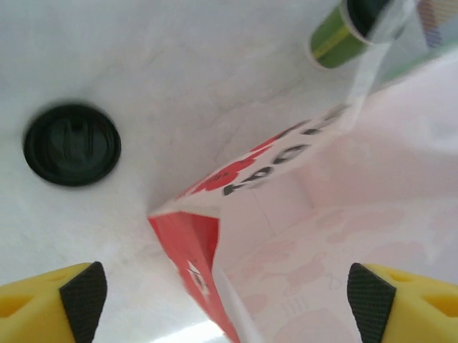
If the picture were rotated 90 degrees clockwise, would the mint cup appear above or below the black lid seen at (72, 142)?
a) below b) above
a)
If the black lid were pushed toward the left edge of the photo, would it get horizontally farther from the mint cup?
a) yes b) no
a)
